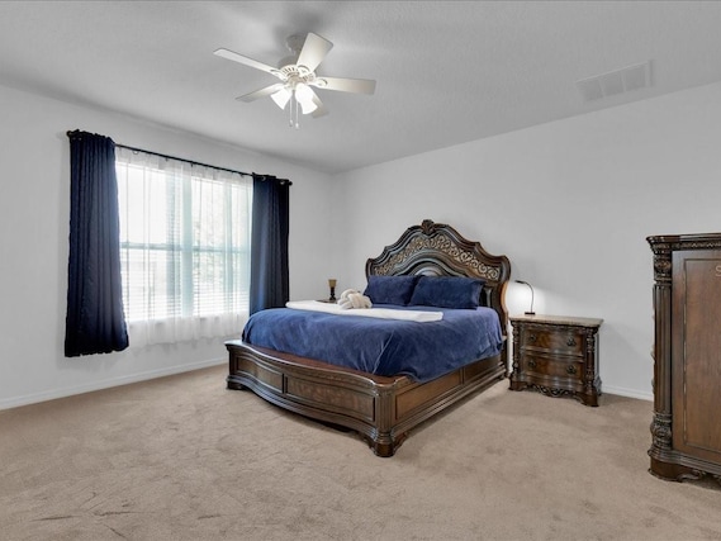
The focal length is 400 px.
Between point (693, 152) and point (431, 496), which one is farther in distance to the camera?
point (693, 152)

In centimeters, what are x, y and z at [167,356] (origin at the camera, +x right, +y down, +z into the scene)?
(-205, 92, 430)

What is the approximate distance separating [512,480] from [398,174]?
13.1 ft

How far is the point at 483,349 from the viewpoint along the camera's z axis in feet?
11.5

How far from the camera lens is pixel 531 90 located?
321cm

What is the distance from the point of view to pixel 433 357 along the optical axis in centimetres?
283

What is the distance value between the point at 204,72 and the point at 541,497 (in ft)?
11.5

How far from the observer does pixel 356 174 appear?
19.0 ft

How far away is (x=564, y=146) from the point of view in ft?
12.6

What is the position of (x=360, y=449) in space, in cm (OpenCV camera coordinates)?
(0, 112, 249)

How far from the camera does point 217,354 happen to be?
15.6 ft

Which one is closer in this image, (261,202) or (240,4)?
(240,4)

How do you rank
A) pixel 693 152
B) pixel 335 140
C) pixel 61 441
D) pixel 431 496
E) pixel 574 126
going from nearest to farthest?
pixel 431 496 → pixel 61 441 → pixel 693 152 → pixel 574 126 → pixel 335 140

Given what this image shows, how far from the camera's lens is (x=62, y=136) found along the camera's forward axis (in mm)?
3592

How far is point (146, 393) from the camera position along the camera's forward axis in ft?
12.0

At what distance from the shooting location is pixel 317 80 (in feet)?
8.62

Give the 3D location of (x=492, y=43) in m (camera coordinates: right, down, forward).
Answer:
(0.86, -1.48, 2.56)

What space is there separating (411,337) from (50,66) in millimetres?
3257

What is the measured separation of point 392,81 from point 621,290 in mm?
2706

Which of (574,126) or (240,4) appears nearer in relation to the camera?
(240,4)

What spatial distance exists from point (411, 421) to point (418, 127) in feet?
9.49

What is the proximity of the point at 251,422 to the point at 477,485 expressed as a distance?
1.66m

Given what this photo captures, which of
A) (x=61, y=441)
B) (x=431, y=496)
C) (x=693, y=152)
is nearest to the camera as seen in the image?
(x=431, y=496)
